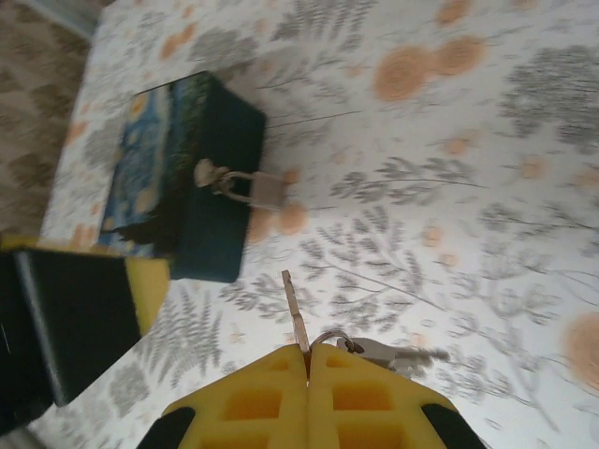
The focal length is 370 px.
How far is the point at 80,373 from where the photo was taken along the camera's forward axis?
136mm

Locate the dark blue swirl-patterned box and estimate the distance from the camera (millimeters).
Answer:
[159,159], 312 millimeters

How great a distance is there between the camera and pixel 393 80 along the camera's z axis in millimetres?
281

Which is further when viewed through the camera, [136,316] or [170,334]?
[170,334]

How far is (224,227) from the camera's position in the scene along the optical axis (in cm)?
31.1

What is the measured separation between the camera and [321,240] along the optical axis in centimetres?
28.8

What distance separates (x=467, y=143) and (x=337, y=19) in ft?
0.587

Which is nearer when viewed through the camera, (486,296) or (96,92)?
(486,296)

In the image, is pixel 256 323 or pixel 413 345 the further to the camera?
pixel 256 323

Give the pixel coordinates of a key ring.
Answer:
(331, 335)

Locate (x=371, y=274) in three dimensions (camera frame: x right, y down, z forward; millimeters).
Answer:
(49, 36, 258)

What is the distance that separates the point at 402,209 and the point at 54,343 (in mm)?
209

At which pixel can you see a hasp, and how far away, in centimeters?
[206, 174], 29.1 centimeters

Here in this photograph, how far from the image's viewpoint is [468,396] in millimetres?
207

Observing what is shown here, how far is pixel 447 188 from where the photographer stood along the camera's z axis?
0.787 ft

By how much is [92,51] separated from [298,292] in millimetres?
663

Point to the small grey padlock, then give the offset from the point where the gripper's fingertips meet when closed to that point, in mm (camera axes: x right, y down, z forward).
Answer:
[262, 190], offset (-34, -64, 211)

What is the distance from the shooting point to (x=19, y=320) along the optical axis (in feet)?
0.412

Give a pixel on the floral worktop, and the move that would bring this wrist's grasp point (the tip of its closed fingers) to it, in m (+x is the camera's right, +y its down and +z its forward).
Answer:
[487, 187], offset (0.114, -0.058, 0.132)

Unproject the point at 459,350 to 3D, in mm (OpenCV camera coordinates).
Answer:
(93, 75, 215)

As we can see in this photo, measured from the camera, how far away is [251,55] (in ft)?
1.282

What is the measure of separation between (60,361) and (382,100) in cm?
25.9
